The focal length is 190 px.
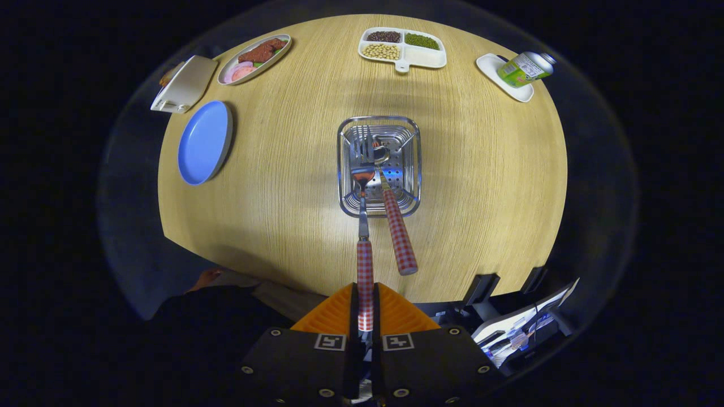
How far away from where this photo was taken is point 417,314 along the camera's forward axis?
0.090m

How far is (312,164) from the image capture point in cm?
26.6

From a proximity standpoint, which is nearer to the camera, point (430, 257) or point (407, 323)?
point (407, 323)

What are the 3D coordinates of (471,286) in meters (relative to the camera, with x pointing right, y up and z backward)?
(0.209, -0.175, -0.301)

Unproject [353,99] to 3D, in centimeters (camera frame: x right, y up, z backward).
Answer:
(-2.1, 19.4, -23.2)

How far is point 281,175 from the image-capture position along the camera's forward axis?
0.276 metres

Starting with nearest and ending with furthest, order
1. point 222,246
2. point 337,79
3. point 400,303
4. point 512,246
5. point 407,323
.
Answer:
1. point 407,323
2. point 400,303
3. point 337,79
4. point 512,246
5. point 222,246

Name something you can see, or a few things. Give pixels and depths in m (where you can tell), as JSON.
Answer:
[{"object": "white tray", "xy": [403, 48]}, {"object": "small white dish", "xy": [498, 79]}, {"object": "round wooden table", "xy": [271, 186], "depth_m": 0.282}, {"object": "green can", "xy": [525, 68]}]

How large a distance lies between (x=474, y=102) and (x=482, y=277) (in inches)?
14.20

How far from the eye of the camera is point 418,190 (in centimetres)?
26.0

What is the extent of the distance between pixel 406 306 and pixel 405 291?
0.246 meters

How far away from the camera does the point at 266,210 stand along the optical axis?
0.965 ft

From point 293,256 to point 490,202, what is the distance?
14.20 inches

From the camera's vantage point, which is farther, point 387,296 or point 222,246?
point 222,246

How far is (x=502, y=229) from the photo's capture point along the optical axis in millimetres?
267

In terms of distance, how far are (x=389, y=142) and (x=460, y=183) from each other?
12.8cm

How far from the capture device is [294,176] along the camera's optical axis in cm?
27.4

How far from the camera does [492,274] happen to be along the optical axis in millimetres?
294
